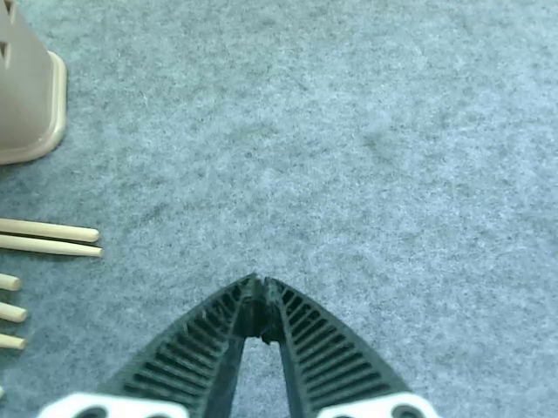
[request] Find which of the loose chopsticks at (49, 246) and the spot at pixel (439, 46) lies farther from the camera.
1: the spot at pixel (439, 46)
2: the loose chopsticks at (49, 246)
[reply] 1
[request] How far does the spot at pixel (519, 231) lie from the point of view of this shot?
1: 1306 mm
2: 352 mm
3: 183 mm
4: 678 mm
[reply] 3
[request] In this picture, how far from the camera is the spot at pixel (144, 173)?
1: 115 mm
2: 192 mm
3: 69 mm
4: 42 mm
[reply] 2
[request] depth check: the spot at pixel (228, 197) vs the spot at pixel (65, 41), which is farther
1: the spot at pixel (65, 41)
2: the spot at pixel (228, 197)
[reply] 1
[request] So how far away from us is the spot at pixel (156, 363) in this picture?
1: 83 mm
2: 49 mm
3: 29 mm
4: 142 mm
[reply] 1
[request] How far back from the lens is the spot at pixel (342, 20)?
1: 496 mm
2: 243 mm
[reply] 2
